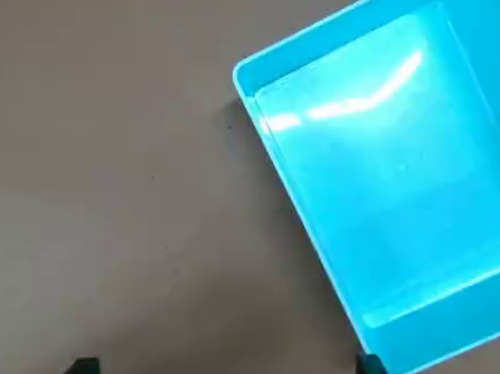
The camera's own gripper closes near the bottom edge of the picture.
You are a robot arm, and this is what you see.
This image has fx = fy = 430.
What's the horizontal offset of the blue box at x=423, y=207 from the tool tip in this view? Roughly is fine. 7 in right
How far in front of the tool tip does the blue box sit along the approach axis, ignoring sideways offset? Roughly is fine. about 13 in
